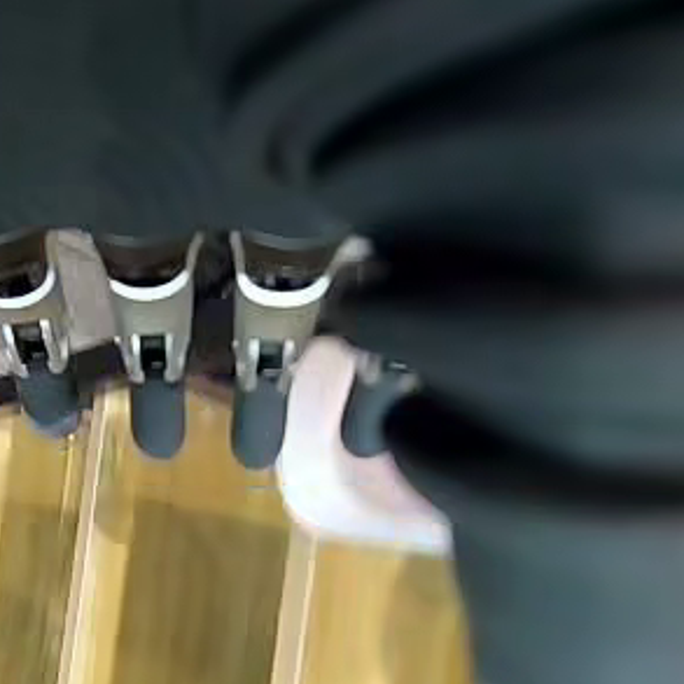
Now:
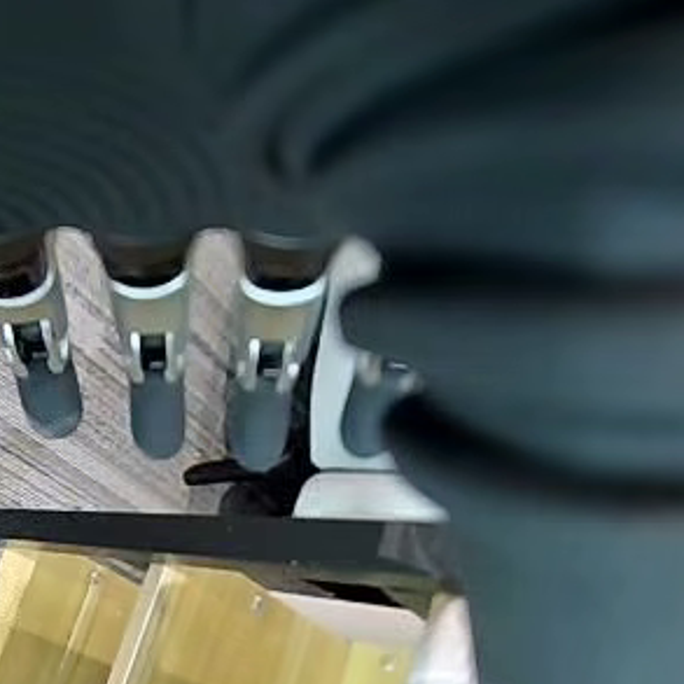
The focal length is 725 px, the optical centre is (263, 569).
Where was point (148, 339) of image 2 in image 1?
on the gripper
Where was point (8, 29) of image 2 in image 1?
on the gripper
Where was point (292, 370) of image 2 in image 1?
on the gripper
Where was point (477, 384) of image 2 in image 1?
on the gripper
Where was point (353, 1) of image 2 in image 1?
on the gripper
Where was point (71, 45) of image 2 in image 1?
on the gripper
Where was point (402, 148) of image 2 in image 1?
on the gripper
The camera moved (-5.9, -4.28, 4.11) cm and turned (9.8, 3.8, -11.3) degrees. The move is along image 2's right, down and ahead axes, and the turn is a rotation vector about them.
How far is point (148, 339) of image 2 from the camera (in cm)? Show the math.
Same point in image 1: it moves with the camera, so can't triangulate
Depth by eye: about 16.5 cm
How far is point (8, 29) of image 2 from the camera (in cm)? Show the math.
Same point in image 1: it moves with the camera, so can't triangulate
Depth by eye: about 5.3 cm
